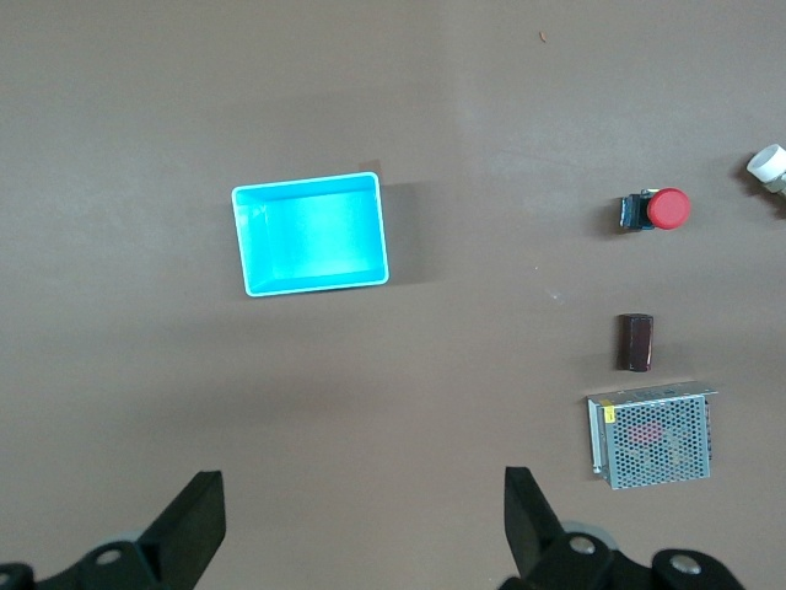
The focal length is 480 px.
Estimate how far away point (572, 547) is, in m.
0.104
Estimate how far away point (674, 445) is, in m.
0.526
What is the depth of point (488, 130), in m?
0.517
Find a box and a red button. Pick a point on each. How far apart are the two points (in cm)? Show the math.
Box: pixel (312, 232), depth ≈ 53.6 cm
Red button: pixel (662, 212), depth ≈ 45.7 cm
Difference across the image ≈ 35.2 cm
Depth difference = 53.6 - 45.7 = 7.9 cm
Distance = √(difference across the image² + depth difference²) = √(35.2² + 7.9²) = 36.1 cm
